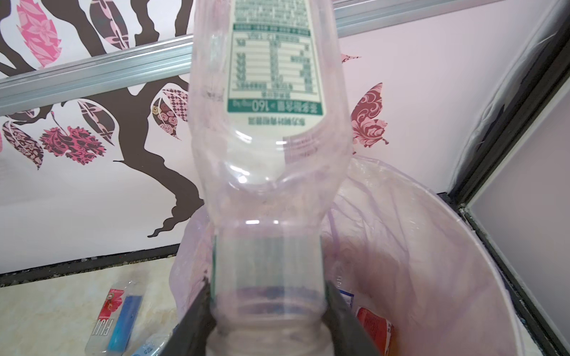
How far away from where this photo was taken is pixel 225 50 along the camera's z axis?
77mm

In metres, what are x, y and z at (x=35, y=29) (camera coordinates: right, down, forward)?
(-0.276, -0.154, 0.234)

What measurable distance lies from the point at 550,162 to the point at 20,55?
29.65 inches

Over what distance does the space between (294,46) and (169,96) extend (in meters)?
0.308

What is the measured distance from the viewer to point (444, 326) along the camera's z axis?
272 mm

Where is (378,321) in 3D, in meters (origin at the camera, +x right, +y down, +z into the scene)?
(0.140, 0.203, 0.398)

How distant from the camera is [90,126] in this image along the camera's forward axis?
34.1 centimetres

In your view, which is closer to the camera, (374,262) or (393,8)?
(393,8)

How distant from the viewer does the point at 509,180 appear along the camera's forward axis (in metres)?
0.486

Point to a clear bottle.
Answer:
(270, 120)

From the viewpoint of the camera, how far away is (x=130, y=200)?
0.481 metres

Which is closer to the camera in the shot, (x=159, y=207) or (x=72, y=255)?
(x=159, y=207)

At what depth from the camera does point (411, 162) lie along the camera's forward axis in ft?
1.748

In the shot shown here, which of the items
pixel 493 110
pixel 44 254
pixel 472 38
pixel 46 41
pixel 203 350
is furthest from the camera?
pixel 44 254

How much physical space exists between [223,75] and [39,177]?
52.5cm

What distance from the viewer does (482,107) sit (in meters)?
0.449

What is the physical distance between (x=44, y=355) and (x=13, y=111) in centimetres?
47.9

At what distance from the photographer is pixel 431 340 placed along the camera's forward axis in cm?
29.5
